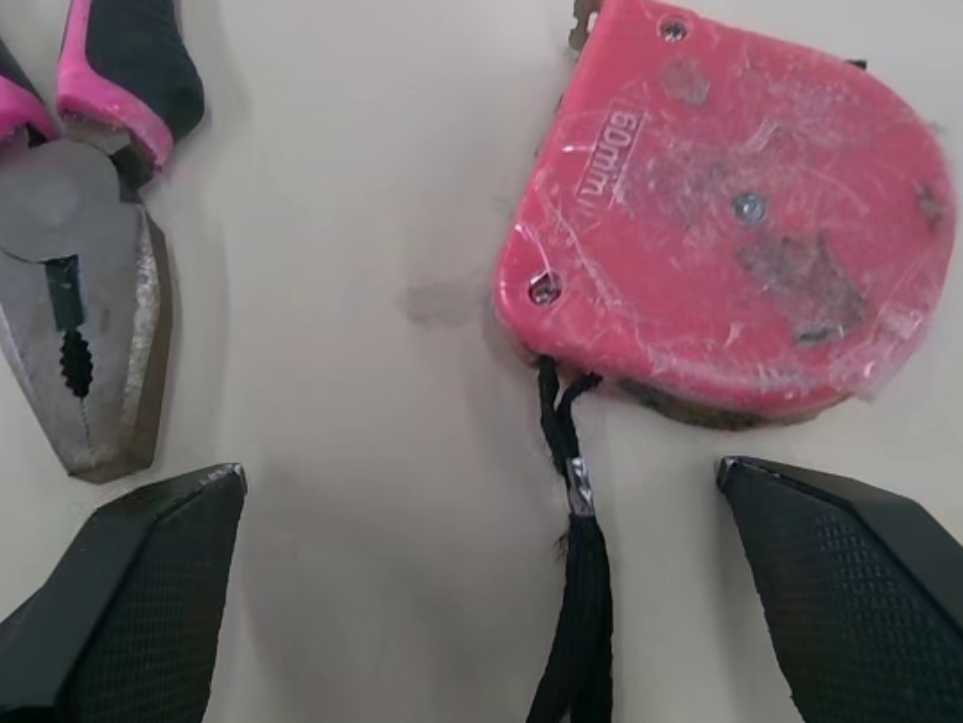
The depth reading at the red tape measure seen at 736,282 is 0.10 metres.
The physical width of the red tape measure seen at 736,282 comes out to 0.06 metres.
